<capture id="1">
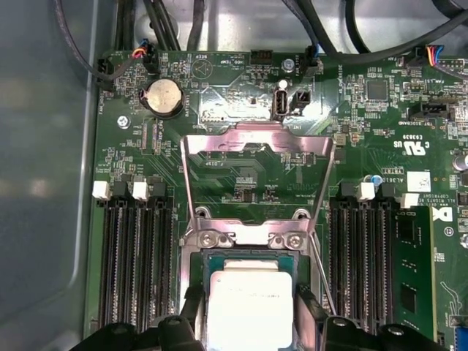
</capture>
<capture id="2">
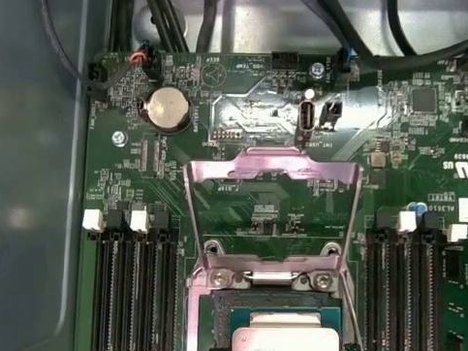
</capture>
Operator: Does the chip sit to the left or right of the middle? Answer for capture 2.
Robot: right
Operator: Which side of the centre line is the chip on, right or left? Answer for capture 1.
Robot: right
